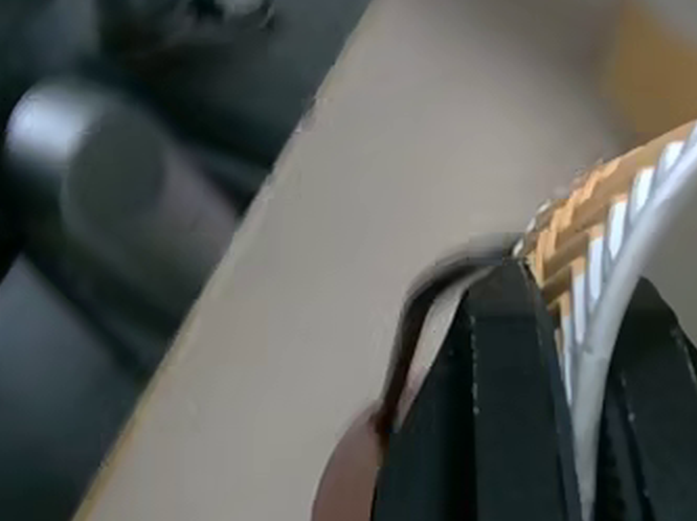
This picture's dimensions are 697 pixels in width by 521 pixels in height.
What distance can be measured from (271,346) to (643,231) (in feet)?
0.779

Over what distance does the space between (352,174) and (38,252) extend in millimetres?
230

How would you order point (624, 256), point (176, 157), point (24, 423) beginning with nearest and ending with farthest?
point (624, 256), point (176, 157), point (24, 423)

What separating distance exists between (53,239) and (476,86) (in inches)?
9.98

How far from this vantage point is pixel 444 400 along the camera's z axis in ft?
0.223

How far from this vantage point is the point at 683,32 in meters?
0.277

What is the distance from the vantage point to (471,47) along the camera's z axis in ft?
1.176

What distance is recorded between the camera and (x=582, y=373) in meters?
0.066

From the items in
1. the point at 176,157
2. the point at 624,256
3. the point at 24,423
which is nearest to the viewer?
the point at 624,256

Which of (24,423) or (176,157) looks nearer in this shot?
(176,157)

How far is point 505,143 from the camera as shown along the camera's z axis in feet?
1.105

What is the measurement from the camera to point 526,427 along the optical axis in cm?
6.2

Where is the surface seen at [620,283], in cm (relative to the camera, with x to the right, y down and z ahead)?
(2.2, 0.2, 6.7)

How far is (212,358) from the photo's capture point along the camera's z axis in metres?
0.294

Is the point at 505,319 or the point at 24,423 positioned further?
the point at 24,423

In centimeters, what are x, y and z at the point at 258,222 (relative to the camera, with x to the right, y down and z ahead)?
(-3.3, -1.4, 31.8)

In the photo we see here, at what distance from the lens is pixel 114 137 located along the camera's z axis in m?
0.475

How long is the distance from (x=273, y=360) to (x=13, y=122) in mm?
253

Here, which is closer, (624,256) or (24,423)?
(624,256)

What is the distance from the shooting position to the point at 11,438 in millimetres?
895

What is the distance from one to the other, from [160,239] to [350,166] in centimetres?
20.7

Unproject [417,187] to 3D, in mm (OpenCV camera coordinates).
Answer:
(28, -29, 327)

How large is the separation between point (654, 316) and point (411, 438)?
0.076ft
